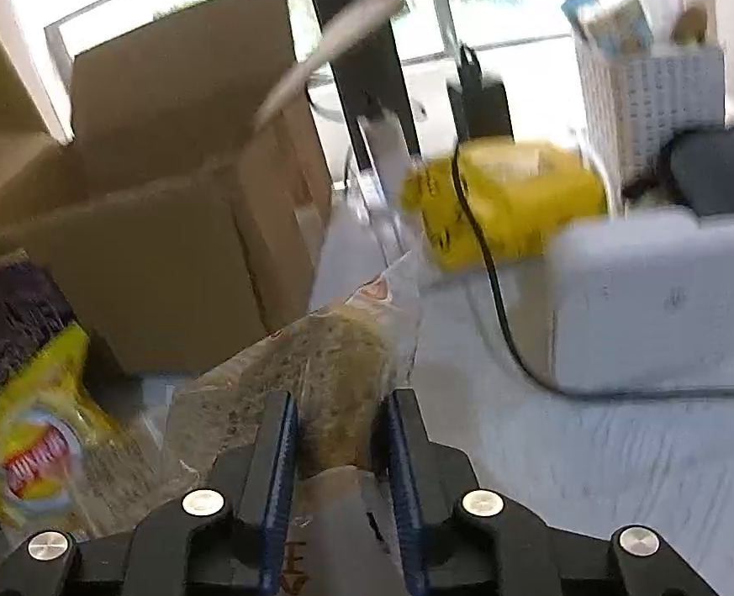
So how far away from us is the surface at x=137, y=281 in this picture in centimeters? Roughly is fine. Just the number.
27
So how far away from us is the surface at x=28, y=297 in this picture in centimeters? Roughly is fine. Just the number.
27
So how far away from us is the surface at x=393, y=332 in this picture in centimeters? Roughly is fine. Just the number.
12
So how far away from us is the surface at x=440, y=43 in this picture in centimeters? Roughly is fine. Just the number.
178
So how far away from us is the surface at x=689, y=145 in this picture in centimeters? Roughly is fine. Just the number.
28
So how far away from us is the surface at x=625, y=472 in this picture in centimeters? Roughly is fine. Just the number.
20
